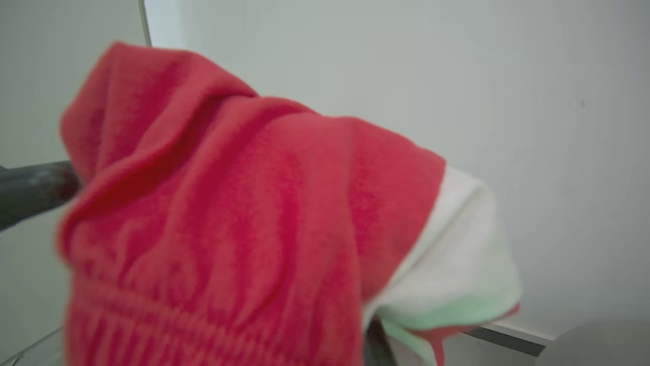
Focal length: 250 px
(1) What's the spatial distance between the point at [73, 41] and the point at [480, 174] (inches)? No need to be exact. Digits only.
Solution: 36
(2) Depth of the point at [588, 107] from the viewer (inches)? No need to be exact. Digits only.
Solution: 16
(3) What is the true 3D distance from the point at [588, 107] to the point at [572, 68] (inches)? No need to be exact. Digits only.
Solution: 3
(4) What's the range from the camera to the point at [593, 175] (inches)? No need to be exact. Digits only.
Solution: 17
